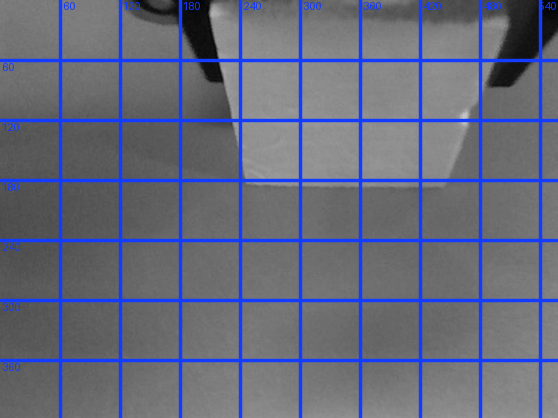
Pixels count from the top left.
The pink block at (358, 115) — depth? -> About 12.5 centimetres.
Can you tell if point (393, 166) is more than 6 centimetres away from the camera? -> Yes.
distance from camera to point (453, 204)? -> About 15.1 centimetres.
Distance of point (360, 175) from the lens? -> About 15.0 centimetres.
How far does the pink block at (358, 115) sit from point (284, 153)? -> About 2.5 centimetres.
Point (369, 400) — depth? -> About 12.5 centimetres.
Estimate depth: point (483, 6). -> About 10.2 centimetres.
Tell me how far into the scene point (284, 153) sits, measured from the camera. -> About 14.1 centimetres.
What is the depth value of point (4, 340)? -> About 13.9 centimetres.
